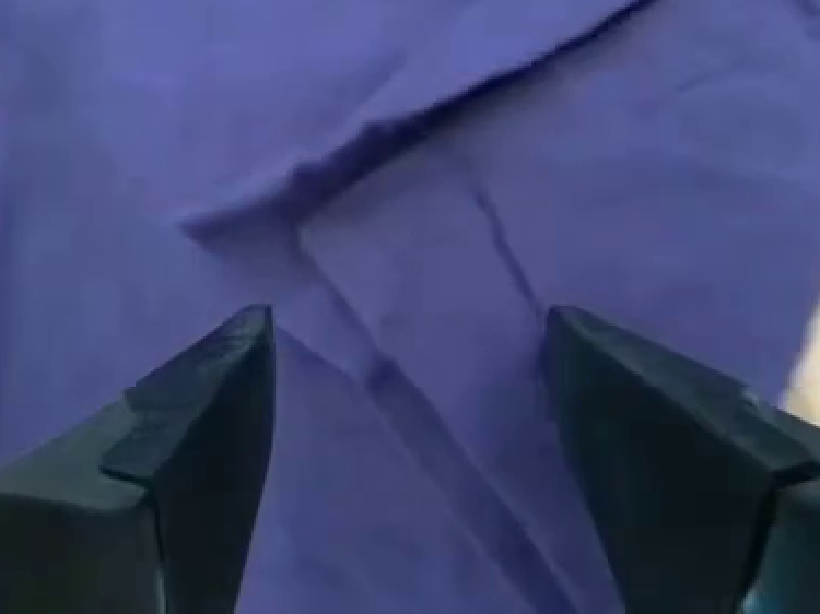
how much do we translate the arm in the plane normal to the approach direction to target the cloth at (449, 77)
(1) right 1 centimeter and down 4 centimeters
(2) right 1 centimeter and up 4 centimeters
2
Looking down the gripper's axis, how far ahead of the tips is the cloth?
(1) 2 centimeters
(2) 3 centimeters
(3) 4 centimeters
3
